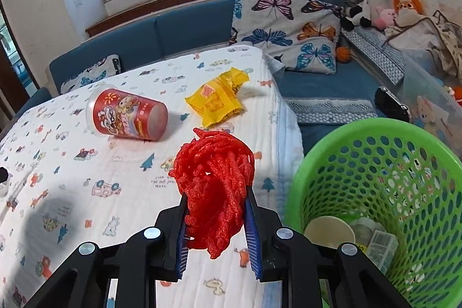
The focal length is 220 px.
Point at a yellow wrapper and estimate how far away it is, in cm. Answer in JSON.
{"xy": [217, 100], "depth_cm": 32.2}
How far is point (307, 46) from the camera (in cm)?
92.4
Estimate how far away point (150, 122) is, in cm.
28.5
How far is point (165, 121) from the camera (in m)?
0.318
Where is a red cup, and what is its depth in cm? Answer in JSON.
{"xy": [131, 116], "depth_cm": 28.4}
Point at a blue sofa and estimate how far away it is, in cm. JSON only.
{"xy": [201, 25], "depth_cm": 113.1}
